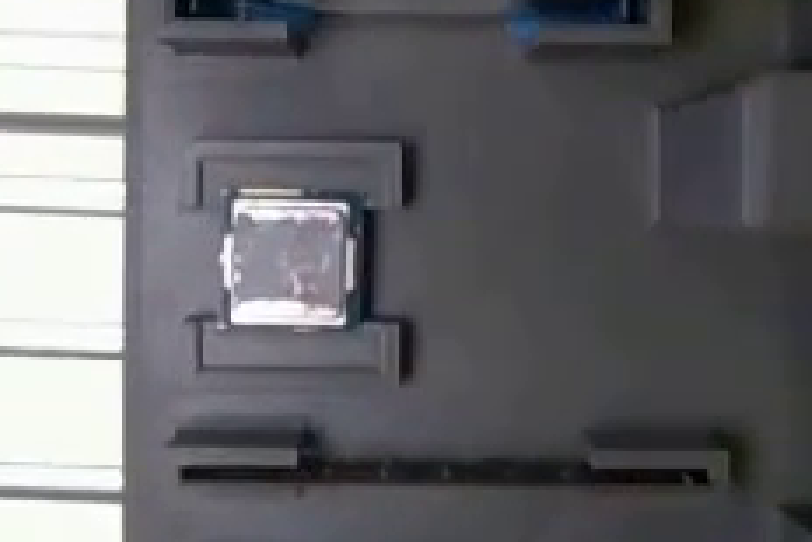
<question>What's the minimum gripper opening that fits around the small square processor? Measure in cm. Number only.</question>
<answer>3.5</answer>
